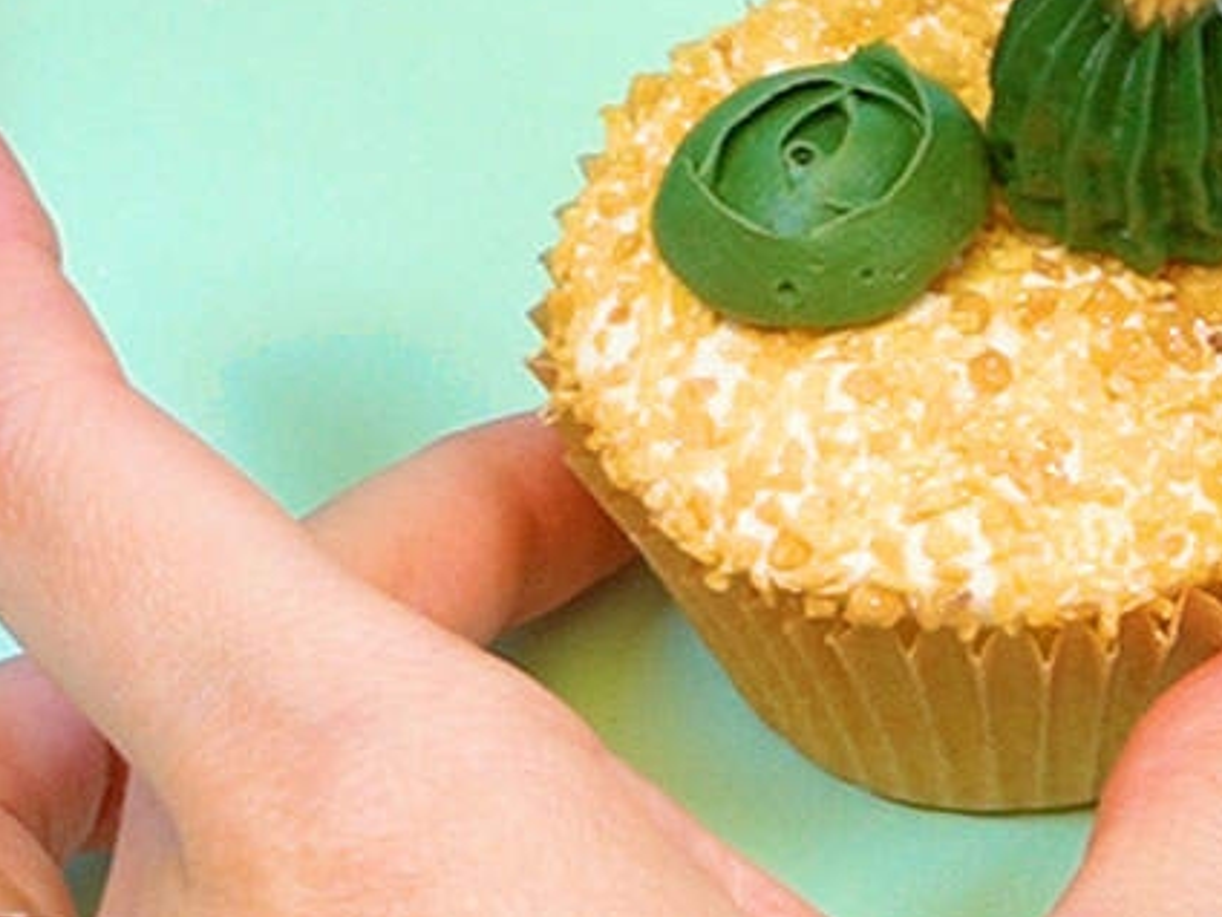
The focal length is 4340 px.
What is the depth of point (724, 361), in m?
0.334
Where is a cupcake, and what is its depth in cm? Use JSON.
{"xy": [975, 384], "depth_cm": 33.1}
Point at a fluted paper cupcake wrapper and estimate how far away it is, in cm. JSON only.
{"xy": [992, 676], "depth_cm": 33.4}
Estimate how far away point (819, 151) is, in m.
0.332
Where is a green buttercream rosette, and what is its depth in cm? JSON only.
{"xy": [822, 194], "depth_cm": 32.9}
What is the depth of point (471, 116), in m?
0.403
